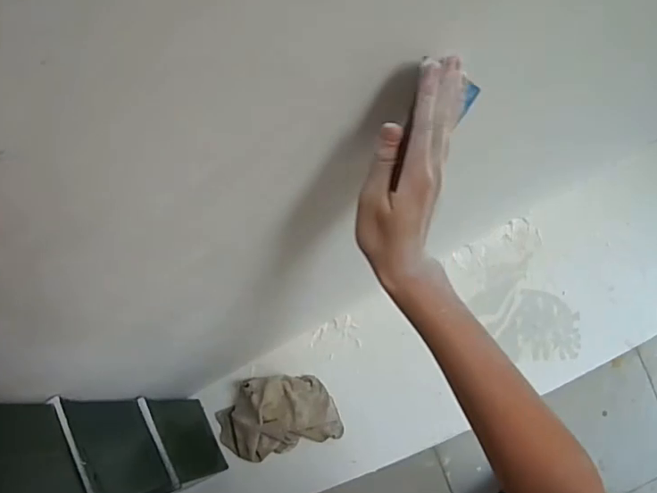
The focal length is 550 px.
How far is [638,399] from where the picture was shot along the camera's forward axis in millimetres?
1202

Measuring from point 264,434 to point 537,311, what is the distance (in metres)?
0.499

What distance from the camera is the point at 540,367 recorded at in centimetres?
80.9

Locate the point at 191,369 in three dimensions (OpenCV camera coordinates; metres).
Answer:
(-0.216, 0.189, 0.828)

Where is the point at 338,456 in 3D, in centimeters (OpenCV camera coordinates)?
(1.5, 34.7, 86.9)

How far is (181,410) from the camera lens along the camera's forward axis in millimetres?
974

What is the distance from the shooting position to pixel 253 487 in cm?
88.5

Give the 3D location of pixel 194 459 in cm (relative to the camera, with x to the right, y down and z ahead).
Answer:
(-24.8, 38.4, 92.9)

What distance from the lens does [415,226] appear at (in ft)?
1.323

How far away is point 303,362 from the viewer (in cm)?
91.5

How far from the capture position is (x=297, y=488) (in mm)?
875

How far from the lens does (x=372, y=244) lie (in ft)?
1.370

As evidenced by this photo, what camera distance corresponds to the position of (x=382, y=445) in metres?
0.862
